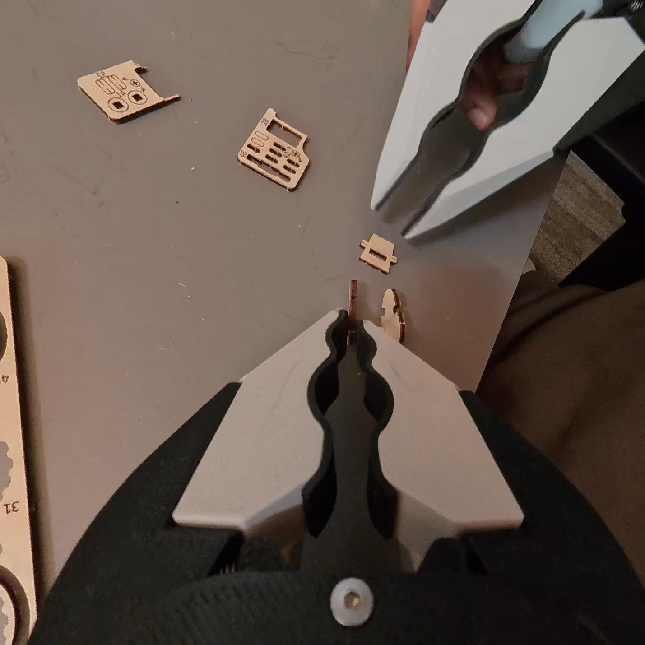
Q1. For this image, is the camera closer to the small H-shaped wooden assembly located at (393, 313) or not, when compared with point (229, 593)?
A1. no

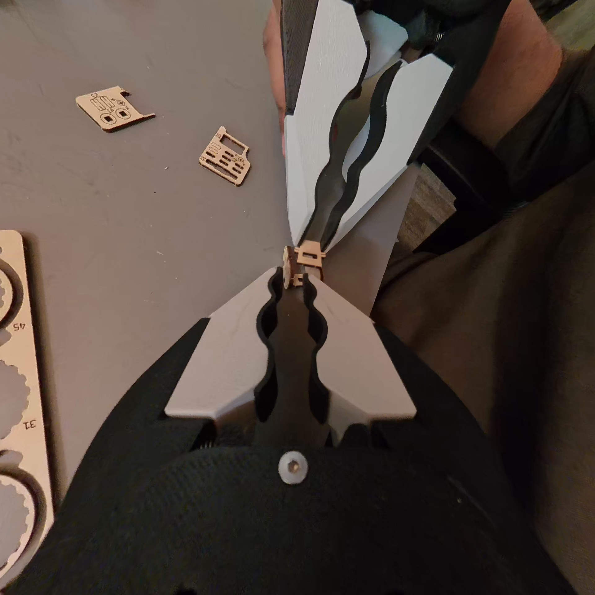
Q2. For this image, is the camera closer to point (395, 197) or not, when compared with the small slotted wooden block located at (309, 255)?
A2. no

